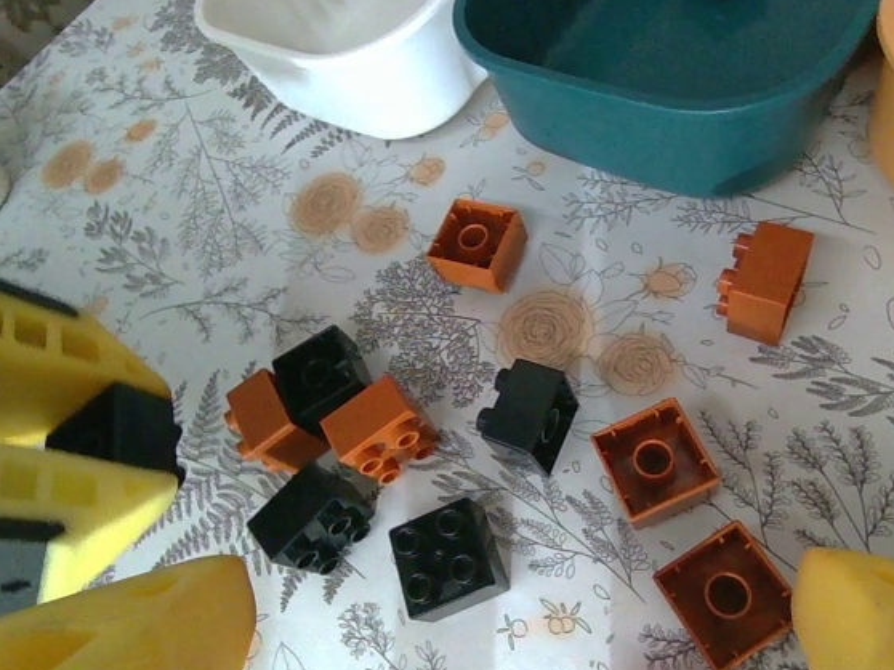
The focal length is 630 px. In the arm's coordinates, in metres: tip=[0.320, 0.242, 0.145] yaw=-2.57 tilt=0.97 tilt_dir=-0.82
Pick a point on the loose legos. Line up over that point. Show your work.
Loose legos: pixel (654, 462)
Where the gripper would land: (621, 643)
Offset right in the picture ≈ 0.018 m
Offset up in the picture ≈ 0.054 m
Picture right, in the arm's axes = (cos(yaw), sin(yaw)) = (cos(-2.57), sin(-2.57)) = (-0.841, -0.541)
Picture up, in the arm's axes = (-sin(yaw), cos(yaw)) = (0.541, -0.841)
Move = offset right × picture right + offset up × picture up = 0.018 × (-0.841, -0.541) + 0.054 × (0.541, -0.841) = (0.014, -0.055) m
Goal = tip + move = (0.320, 0.242) + (0.014, -0.055) = (0.334, 0.187) m
Length of the move = √(0.014² + (-0.055)²) = 0.057 m
Lined up before moving (within 0.02 m)? 0.057 ≥ 0.02, so no
